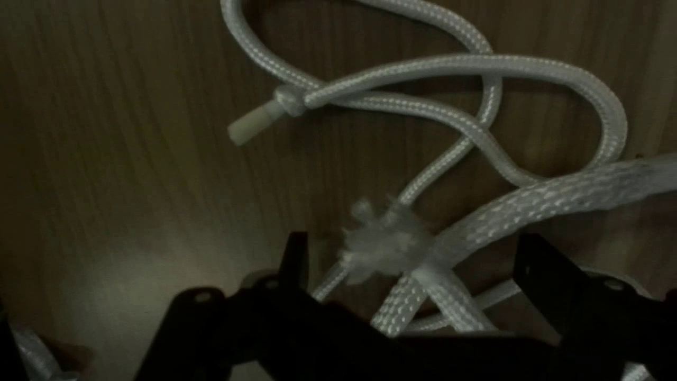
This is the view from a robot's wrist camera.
- For this image, is the frayed tuft located at x=388, y=243 less than 10 inches away from the camera?
- yes
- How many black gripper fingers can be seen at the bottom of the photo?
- Two
- Is the spot at x=385, y=52 less than 10 inches away from where the picture was taken?
- yes
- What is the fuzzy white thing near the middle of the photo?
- It is a frayed tuft of white rope fibers.
- camera to the spot at x=260, y=281 distance pls
Report lengths in inches.
- about 4.5 inches
- In this picture, how far from the camera is the spot at x=149, y=246 in inches?
- about 7.1 inches
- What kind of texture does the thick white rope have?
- A braided weave
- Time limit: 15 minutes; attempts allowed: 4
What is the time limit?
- The time limit is 15 minutes.
